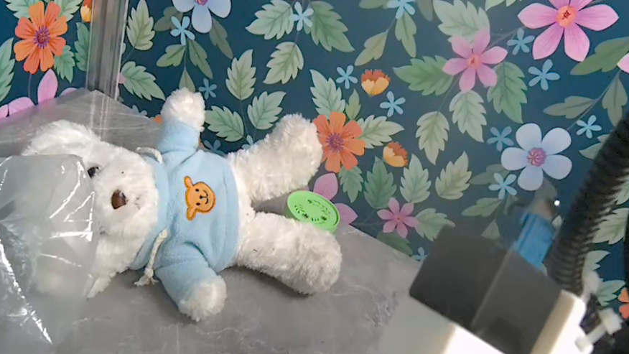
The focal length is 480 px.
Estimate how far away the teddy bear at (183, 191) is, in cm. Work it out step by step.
Real size ≈ 20.4 cm
Opposite edges: (163, 106), (213, 315)
Size in the image = √((213 - 163)² + (315 - 106)²) = 215 px
Depth = focal length × real size / size in the image = 480 × 20.4 / 215 = 45.5 cm
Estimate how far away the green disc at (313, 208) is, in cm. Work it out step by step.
Real size ≈ 6.7 cm
Opposite edges: (287, 199), (339, 217)
Size in the image = √((339 - 287)² + (217 - 199)²) = 55 px
Depth = focal length × real size / size in the image = 480 × 6.7 / 55 = 58.5 cm
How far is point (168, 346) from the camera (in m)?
0.432
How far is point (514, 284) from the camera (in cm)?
12.5
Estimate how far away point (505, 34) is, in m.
0.588
